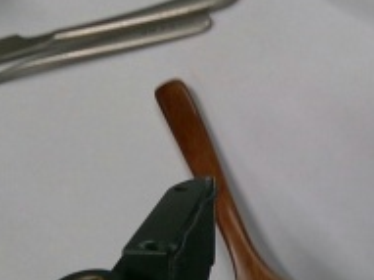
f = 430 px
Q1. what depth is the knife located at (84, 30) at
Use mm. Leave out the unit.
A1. 265

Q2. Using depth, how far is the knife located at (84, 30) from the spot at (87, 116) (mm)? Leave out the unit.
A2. 63

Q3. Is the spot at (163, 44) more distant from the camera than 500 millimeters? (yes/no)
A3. no

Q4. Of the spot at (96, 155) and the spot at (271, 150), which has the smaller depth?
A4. spot at (271, 150)

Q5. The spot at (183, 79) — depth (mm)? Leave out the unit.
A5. 220

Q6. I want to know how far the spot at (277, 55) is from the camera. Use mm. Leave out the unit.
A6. 207

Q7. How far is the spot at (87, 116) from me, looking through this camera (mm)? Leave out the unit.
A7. 229

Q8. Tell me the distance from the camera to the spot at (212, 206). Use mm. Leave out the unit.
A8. 92

